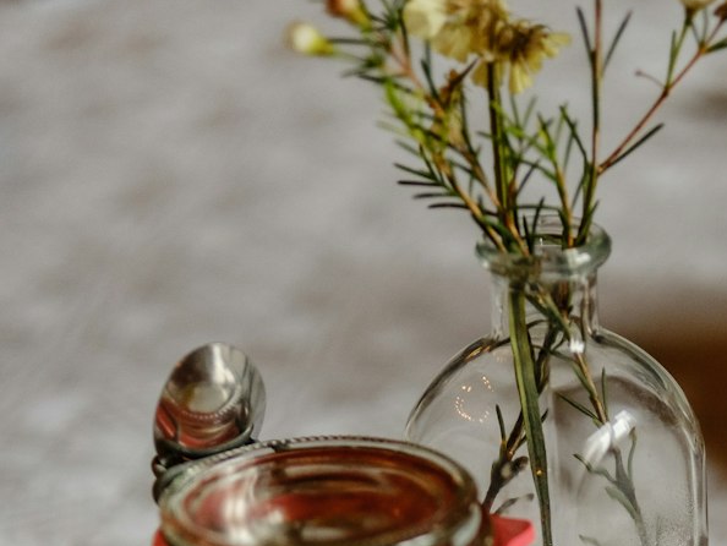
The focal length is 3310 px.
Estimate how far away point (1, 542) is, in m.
0.885
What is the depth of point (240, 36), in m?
1.274
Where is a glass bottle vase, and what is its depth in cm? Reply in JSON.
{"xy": [590, 528], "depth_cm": 75.5}
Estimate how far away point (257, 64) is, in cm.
124.4
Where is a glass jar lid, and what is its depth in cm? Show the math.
Pixel: (327, 517)
Endpoints: (158, 506), (488, 524)
Apparent size = sqrt((488 - 158)^2 + (524 - 506)^2) = 330 px
Physical size: about 6.9 cm
Distance = focal length * physical size / apparent size = 3310 * 6.9 / 330 = 69.2 cm
